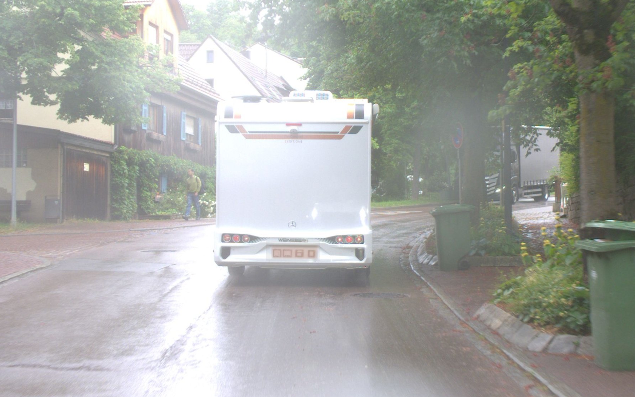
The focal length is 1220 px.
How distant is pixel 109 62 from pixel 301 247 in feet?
60.8

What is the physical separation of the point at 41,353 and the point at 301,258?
6.60m

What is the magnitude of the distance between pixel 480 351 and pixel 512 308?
196cm

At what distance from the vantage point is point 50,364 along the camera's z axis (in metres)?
10.2

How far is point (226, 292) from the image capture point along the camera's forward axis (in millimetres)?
16769

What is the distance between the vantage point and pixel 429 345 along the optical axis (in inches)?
452

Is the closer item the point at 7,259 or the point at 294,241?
the point at 294,241

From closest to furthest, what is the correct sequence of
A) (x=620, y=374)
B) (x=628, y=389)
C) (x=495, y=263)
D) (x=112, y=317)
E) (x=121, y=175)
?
(x=628, y=389)
(x=620, y=374)
(x=112, y=317)
(x=495, y=263)
(x=121, y=175)

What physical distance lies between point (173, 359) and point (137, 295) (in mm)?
5265

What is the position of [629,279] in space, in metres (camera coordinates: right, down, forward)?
(2.35, 0.61, 9.25)

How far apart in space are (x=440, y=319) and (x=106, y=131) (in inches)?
1220

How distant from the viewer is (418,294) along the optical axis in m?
16.2

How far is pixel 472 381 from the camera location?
30.7ft

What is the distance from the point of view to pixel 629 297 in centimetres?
932

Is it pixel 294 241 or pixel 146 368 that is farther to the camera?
pixel 294 241

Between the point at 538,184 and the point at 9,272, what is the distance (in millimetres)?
48351

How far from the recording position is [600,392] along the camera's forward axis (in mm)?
8787

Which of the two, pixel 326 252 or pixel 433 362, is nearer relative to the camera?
pixel 433 362

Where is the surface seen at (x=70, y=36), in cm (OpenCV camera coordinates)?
(-671, -437, 3319)

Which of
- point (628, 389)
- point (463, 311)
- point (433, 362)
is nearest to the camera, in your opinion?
point (628, 389)

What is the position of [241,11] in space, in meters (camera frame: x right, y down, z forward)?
(-1.29, -3.15, 20.71)

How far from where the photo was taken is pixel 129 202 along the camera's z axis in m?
42.5

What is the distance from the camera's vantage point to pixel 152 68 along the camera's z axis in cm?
3868
